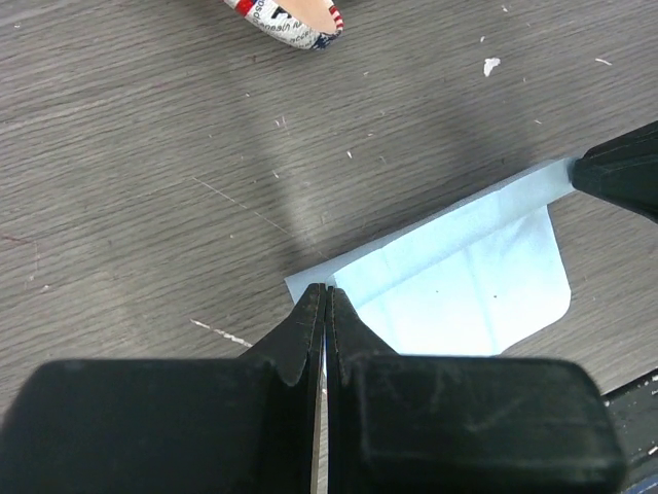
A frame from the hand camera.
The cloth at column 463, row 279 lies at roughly 19.9 centimeters from the camera.
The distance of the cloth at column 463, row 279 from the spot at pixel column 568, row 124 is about 9.7 centimeters.
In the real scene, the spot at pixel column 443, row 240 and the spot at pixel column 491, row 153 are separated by 7.1 centimeters, point to point.
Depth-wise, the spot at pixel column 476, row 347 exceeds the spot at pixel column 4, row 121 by 5.1 centimeters.
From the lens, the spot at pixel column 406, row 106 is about 18.6 centimeters away.
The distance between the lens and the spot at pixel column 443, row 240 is 15.5 centimeters.
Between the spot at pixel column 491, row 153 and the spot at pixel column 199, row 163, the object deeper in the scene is the spot at pixel column 491, row 153.
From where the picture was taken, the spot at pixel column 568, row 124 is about 20.4 centimeters away.
